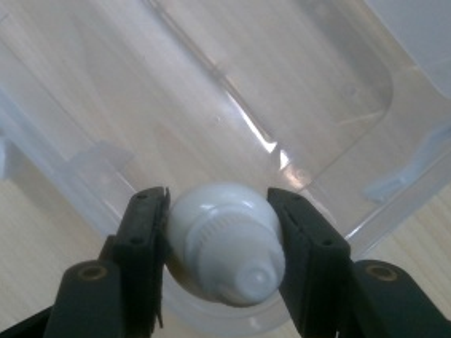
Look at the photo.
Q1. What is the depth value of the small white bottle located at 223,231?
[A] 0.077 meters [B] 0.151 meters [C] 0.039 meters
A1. [A] 0.077 meters

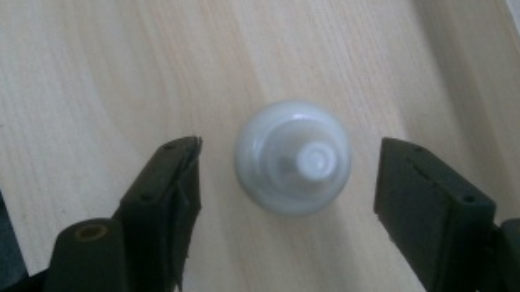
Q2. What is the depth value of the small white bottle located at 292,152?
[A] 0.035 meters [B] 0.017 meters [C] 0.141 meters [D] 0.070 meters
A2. [C] 0.141 meters

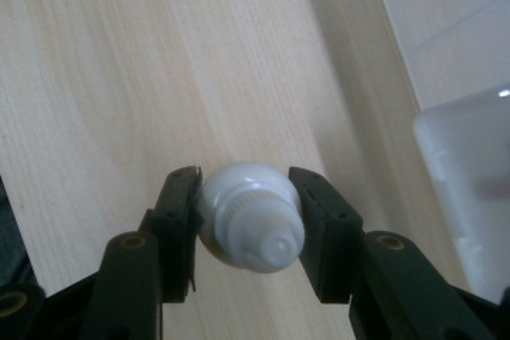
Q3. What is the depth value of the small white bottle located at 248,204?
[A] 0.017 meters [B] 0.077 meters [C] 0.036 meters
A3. [B] 0.077 meters

